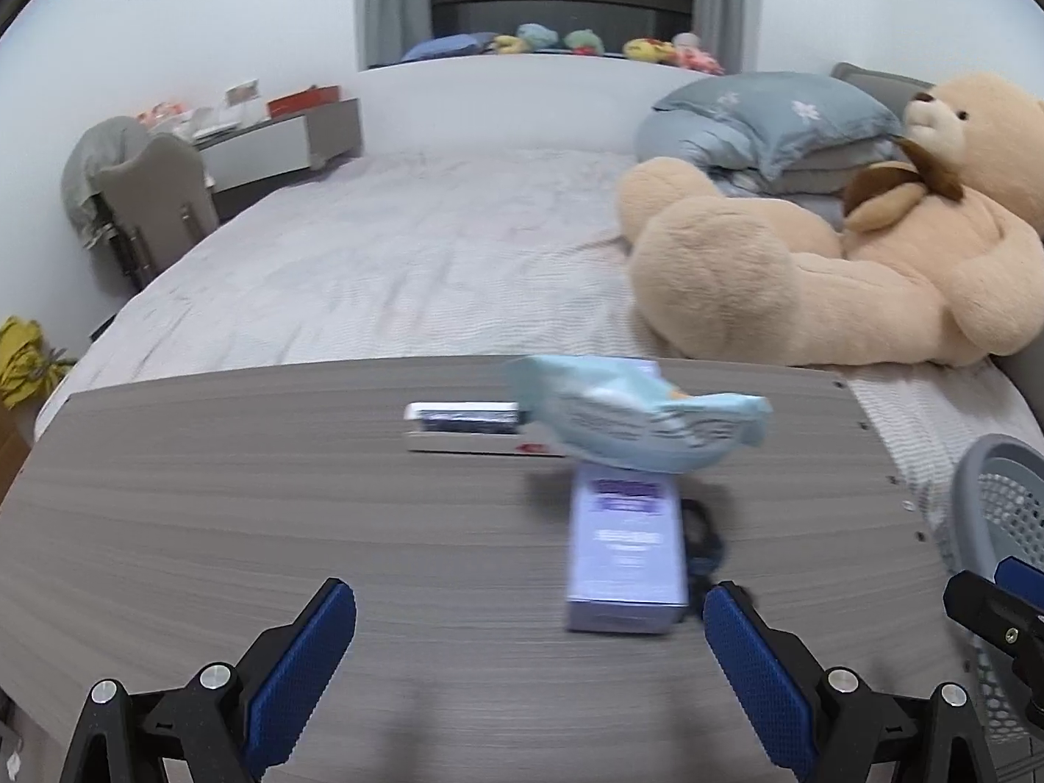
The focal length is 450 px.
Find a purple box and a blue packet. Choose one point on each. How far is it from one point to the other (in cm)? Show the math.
Purple box: at (626, 582), depth ≈ 16.1 cm
Blue packet: at (613, 413), depth ≈ 15.6 cm
Gap across the image ≈ 6.2 cm
Depth gap = 16.1 - 15.6 = 0.5 cm
Straight-line distance = √(gap across the image² + depth gap²) = √(6.2² + 0.5²) = 6.2 cm
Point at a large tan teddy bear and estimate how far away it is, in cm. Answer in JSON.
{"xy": [736, 280], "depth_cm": 34.2}
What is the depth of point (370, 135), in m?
1.318
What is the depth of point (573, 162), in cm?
118.7
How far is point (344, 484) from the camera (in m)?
0.232
